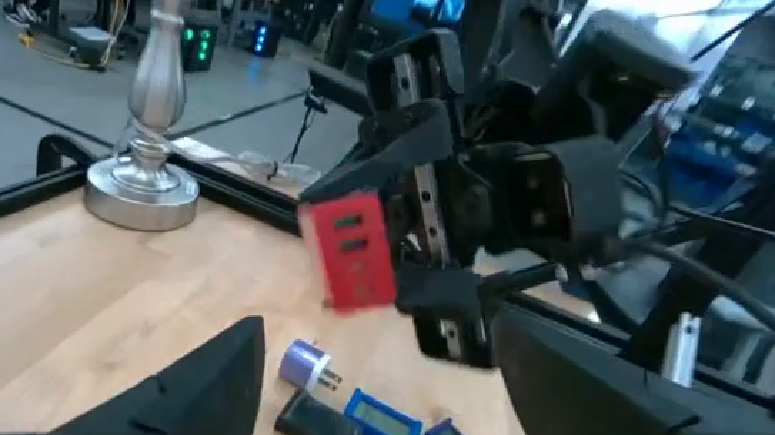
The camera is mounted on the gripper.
| lateral correction for the red charger block near (343, 226) | 8 mm left |
| fingertips to the red charger block near (343, 226) along approach axis | 81 mm |
